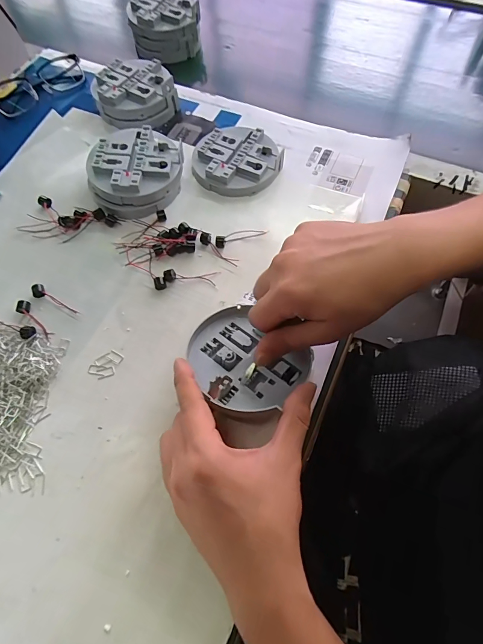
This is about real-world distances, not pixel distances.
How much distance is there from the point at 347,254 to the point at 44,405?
28.1cm

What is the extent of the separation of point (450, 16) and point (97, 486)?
2.893ft

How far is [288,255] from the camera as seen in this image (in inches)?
9.90

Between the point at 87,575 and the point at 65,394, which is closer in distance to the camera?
the point at 87,575

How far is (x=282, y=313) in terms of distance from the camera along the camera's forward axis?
9.82 inches

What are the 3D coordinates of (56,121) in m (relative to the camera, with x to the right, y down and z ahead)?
(-0.242, -0.262, 0.456)

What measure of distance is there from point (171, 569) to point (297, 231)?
0.27 metres

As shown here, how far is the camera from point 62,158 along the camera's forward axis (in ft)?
1.44

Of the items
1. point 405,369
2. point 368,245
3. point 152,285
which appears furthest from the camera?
point 405,369

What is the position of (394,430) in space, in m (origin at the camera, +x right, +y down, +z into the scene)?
(0.168, 0.119, 0.384)

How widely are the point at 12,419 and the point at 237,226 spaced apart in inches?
11.12

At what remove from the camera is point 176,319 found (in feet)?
1.13

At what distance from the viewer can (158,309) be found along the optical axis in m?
0.35

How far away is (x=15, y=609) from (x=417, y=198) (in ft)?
1.77

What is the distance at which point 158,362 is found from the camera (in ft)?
1.07

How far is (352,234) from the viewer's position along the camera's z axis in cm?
24.8

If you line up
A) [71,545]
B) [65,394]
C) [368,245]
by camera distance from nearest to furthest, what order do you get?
[368,245] → [71,545] → [65,394]

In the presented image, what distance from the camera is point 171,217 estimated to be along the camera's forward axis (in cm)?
39.3

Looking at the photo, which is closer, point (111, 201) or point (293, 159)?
point (111, 201)

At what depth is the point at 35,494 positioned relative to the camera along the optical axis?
0.28m

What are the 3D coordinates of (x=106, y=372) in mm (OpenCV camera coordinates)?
(-124, 47, 320)

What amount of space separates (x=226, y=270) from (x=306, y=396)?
0.540 ft

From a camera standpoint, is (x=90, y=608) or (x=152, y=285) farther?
(x=152, y=285)
